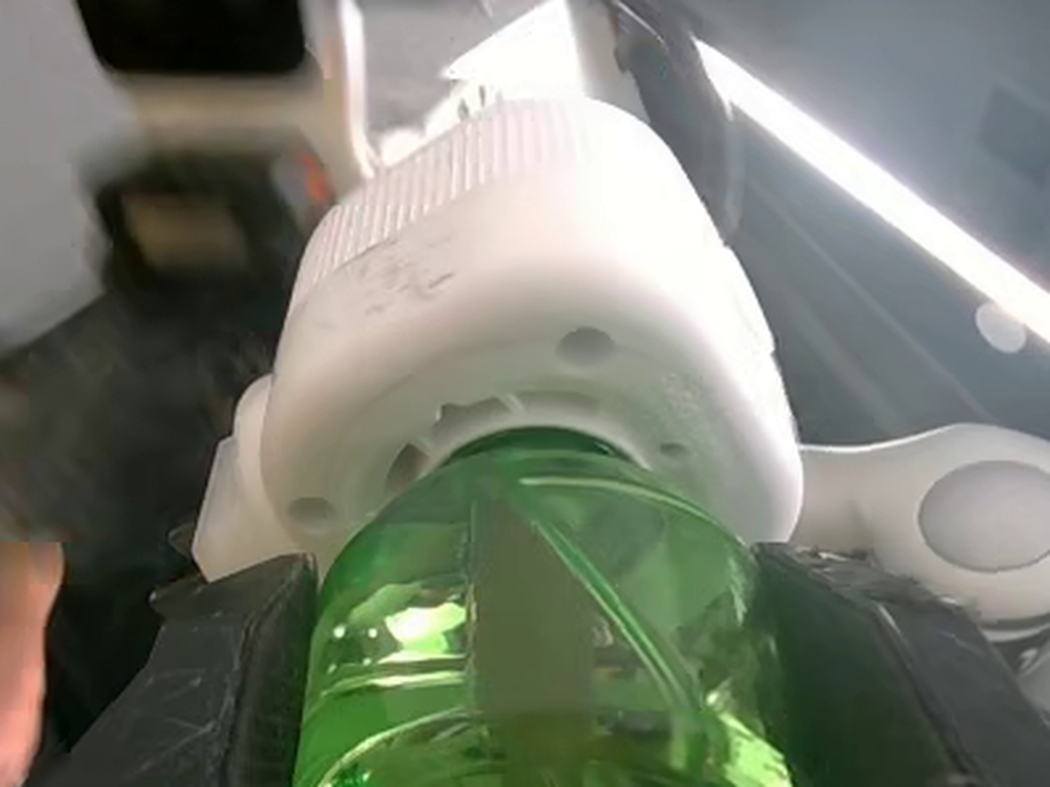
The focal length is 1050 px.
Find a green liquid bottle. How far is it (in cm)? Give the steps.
Location: (540, 783)
Opposite edges: (303, 729), (776, 677)
Span in pixels = √((776 − 303)² + (729 − 677)²) = 476 px
Actual span ≈ 4.0 cm
Depth = focal length × actual span ÷ span in pixels = 1050 × 4.0 ÷ 476 = 8.8 cm
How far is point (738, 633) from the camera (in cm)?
8.8
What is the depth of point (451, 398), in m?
0.102
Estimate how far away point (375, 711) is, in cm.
8.5
